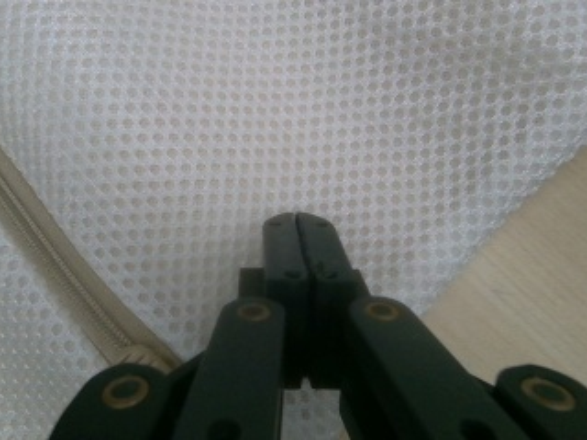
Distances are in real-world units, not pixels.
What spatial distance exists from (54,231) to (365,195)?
93mm

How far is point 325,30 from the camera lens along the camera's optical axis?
4.96 inches

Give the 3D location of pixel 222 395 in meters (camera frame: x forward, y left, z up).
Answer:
(0.051, 0.009, -0.023)

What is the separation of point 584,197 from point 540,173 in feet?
0.046

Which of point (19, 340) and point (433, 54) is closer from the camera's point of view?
point (19, 340)

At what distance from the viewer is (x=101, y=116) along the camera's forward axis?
0.378 ft

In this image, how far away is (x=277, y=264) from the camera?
0.080 metres

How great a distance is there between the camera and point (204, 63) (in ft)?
0.411

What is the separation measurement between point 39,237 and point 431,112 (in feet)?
0.415

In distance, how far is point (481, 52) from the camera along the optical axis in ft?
0.399

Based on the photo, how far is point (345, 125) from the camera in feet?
0.359

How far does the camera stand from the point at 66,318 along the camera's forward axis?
0.094 m

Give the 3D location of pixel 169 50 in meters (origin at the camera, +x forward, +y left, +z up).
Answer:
(0.123, 0.039, 0.054)

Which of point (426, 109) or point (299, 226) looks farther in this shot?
point (426, 109)

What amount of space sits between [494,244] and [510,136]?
0.104 ft

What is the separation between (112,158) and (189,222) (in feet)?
0.092

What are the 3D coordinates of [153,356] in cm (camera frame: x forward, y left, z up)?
(9.4, 3.4, -3.3)

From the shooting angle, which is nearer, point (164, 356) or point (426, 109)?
point (164, 356)

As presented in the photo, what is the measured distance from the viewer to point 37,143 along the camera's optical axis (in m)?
0.118

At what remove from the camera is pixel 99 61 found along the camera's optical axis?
0.390ft

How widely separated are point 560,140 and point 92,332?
140 mm
